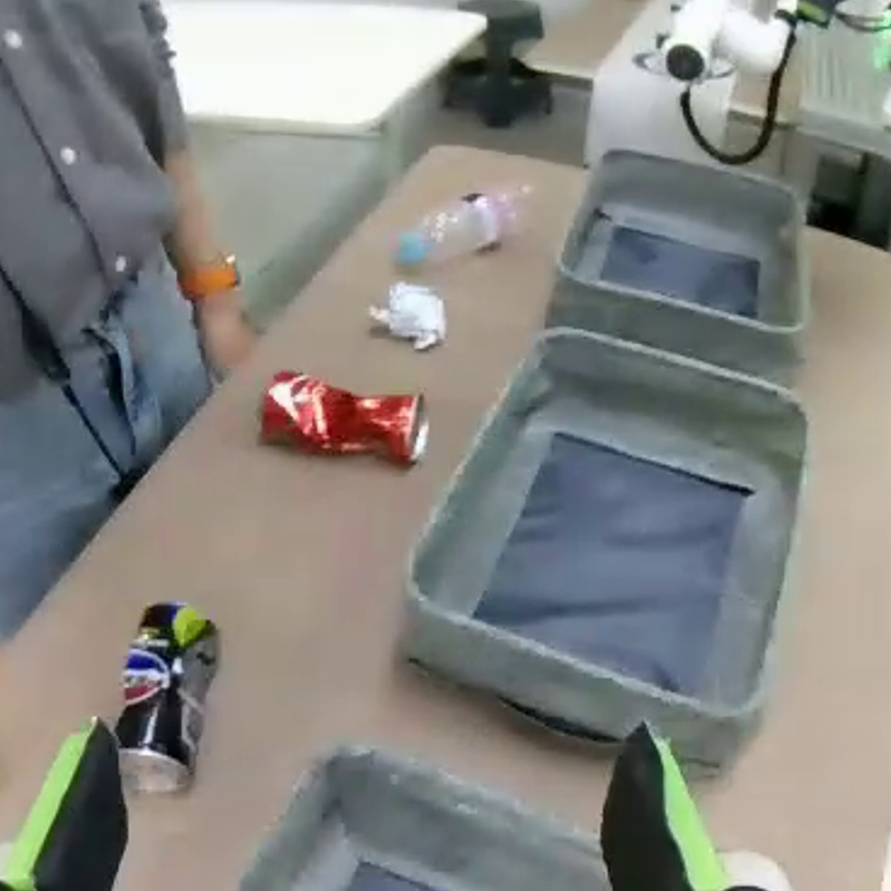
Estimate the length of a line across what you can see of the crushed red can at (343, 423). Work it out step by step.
True size ≈ 4.8 cm
Opposite edges: (338, 454), (349, 392)
Size in pixels = sqrt((349 - 338)^2 + (454 - 392)^2) = 63 px
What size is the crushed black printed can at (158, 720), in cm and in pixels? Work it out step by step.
True size ≈ 11.7 cm
Opposite edges: (143, 791), (184, 607)
Size in pixels = sqrt((184 - 143)^2 + (791 - 607)^2) = 189 px
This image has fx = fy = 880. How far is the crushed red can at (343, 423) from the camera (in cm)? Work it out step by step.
Depth = focal length * true size / size in pixels = 880 * 4.8 / 63 = 67.0 cm
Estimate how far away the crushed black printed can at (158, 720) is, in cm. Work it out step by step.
Depth = focal length * true size / size in pixels = 880 * 11.7 / 189 = 54.5 cm
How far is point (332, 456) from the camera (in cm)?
69.1
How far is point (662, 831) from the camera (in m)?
0.114
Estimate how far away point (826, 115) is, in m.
1.467
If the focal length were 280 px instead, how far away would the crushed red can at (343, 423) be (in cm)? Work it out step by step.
Depth = focal length * true size / size in pixels = 280 * 4.8 / 63 = 21.3 cm
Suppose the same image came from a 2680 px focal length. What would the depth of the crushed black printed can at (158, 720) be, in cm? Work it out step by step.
Depth = focal length * true size / size in pixels = 2680 * 11.7 / 189 = 165.9 cm
